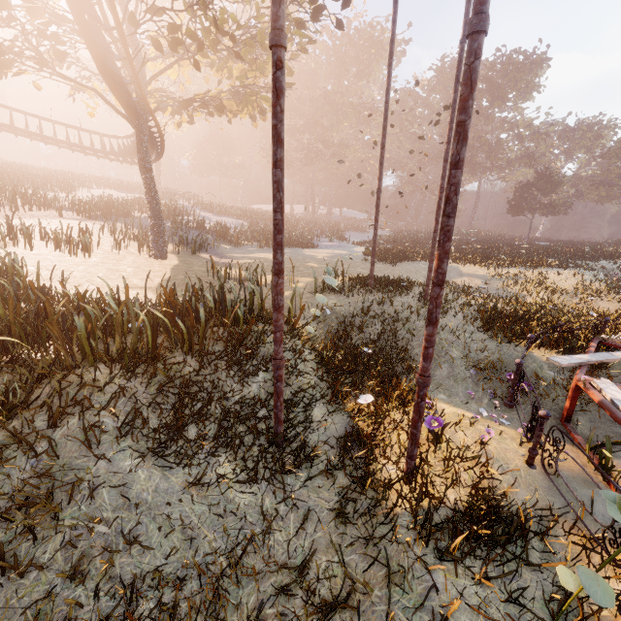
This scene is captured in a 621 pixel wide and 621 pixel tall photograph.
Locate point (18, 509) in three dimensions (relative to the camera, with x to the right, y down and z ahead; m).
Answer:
(-3.26, 2.23, 3.47)

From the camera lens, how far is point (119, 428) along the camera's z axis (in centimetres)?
432

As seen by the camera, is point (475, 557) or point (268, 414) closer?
point (475, 557)

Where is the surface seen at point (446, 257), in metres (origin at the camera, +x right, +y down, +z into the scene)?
(1.65, -0.64, 3.76)

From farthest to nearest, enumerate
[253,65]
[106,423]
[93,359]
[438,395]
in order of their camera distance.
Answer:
[253,65]
[438,395]
[93,359]
[106,423]

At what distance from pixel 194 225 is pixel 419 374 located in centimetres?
2672

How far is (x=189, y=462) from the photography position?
13.5 ft

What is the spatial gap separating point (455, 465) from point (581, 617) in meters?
1.89

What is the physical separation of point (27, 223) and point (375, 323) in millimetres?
18711

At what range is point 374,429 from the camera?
19.2ft

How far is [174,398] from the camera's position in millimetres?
5219

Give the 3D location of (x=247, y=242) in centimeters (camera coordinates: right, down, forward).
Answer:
(-512, -559, 2539)

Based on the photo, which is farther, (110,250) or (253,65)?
(253,65)

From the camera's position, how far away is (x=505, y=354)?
8.10 meters

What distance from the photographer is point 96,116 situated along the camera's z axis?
65.1 meters

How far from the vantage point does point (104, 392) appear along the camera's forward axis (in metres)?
4.50

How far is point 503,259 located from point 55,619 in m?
24.8

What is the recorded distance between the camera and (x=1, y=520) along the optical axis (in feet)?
10.9

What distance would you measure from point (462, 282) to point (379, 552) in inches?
624

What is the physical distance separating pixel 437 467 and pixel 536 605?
5.66 ft

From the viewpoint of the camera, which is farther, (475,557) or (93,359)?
(93,359)

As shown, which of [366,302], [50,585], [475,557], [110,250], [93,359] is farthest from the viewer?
[110,250]

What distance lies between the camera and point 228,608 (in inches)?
132
